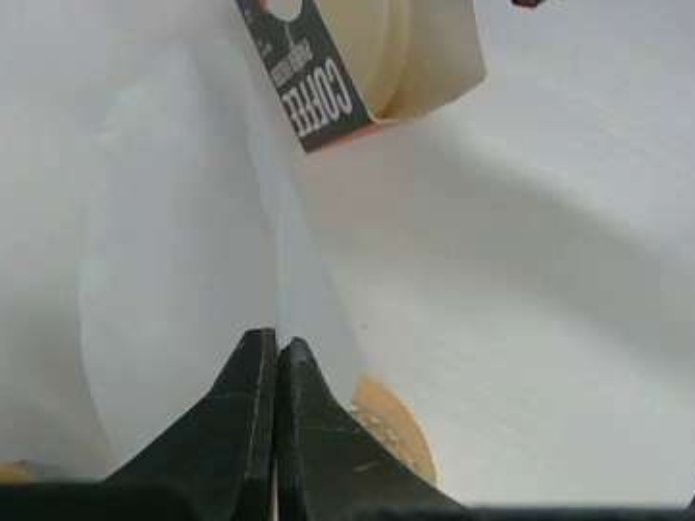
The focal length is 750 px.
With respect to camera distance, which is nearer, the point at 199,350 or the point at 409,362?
the point at 199,350

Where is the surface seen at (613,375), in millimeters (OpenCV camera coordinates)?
(168, 74, 497)

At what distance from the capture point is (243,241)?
47.1cm

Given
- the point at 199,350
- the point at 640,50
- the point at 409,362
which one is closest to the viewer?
the point at 199,350

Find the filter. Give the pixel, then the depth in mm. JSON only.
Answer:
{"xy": [183, 260], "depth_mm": 468}

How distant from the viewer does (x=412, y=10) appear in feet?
1.215

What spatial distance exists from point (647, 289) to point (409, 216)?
160mm

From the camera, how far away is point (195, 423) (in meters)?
0.096

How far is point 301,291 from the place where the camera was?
1.575 feet

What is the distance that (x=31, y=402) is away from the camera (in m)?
0.471

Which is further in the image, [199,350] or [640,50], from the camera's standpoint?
[640,50]

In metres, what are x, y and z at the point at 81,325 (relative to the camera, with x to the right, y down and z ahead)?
(-0.174, 0.043, 0.479)

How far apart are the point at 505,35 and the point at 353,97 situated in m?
0.207

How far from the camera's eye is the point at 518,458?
0.487 m

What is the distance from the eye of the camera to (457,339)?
1.621 feet

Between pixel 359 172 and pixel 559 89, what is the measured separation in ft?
0.478

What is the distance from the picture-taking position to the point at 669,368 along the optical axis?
1.642ft

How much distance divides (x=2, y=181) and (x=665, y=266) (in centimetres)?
44.2
